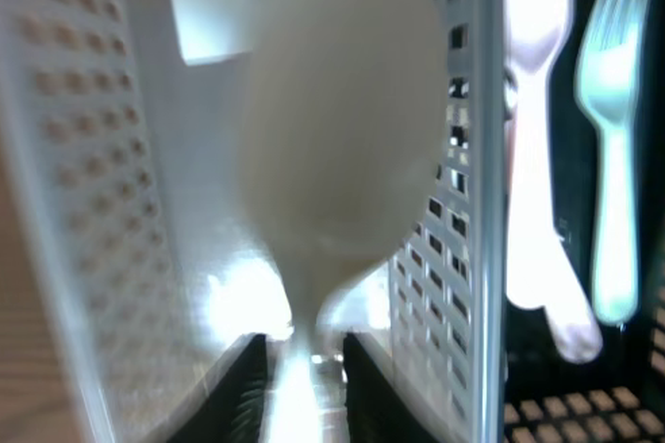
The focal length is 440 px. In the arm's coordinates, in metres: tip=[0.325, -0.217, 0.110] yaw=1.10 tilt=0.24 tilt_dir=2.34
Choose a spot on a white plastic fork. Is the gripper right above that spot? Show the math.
White plastic fork: at (610, 56)
Where the gripper would land: (278, 216)
Offset right in the image ≈ 0.141 m
Offset up in the image ≈ 0.073 m
Image right, in the arm's axes = (cos(yaw), sin(yaw)) = (cos(1.10), sin(1.10)) = (0.454, 0.891)
Image up, in the arm's axes = (-sin(yaw), cos(yaw)) = (-0.891, 0.454)
Move = offset right * image right + offset up * image up = 0.141 * (0.454, 0.891) + 0.073 * (-0.891, 0.454) = (-0.001, 0.159) m
Goal = tip + move = (0.325, -0.217) + (-0.001, 0.159) = (0.324, -0.058) m
Distance to move = sqrt((-0.001)^2 + 0.159^2) = 0.159 m
Lined up (within 0.02 m)? 0.159 >= 0.02, so no
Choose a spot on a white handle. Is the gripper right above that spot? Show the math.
White handle: at (615, 239)
Where the gripper would land: (278, 216)
Offset right in the image ≈ 0.160 m
Offset up in the image ≈ -0.010 m
Image right, in the arm's axes = (cos(yaw), sin(yaw)) = (cos(1.10), sin(1.10)) = (0.454, 0.891)
Image up, in the arm's axes = (-sin(yaw), cos(yaw)) = (-0.891, 0.454)
Move = offset right * image right + offset up * image up = 0.160 * (0.454, 0.891) + (-0.010) * (-0.891, 0.454) = (0.082, 0.138) m
Goal = tip + move = (0.325, -0.217) + (0.082, 0.138) = (0.407, -0.079) m
Distance to move = sqrt(0.082^2 + 0.138^2) = 0.161 m
Lined up (within 0.02 m)? 0.161 >= 0.02, so no
